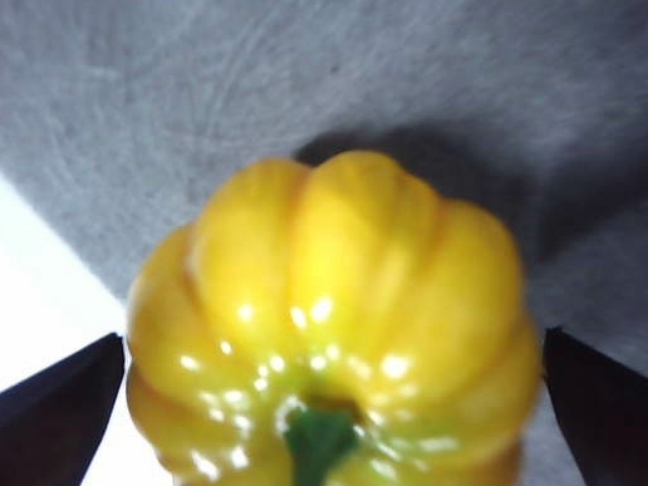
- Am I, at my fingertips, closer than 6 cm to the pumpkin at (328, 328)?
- Yes
